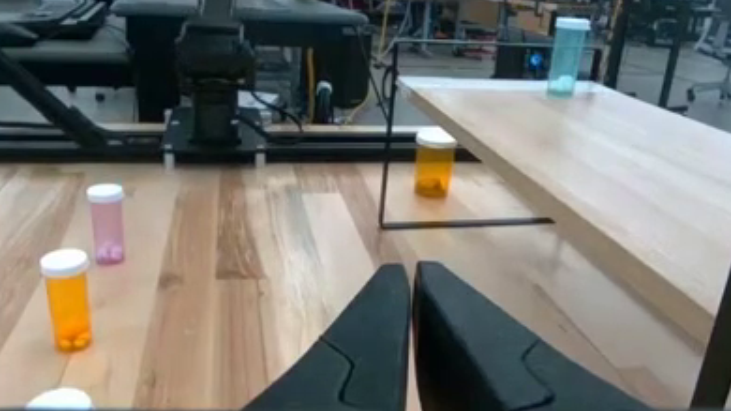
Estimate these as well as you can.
Tell me whether the jaws would still fall short of the pink bottle @ (107, 194) once pushed 200 mm along their axis. Answer yes or no. yes
What's the distance between the gripper's fingertips and the white cap @ (66, 263) (mm)? No need to be exact. about 318 mm
so is the pink bottle @ (107, 194) left of the tool tip or what
Answer yes or no. yes
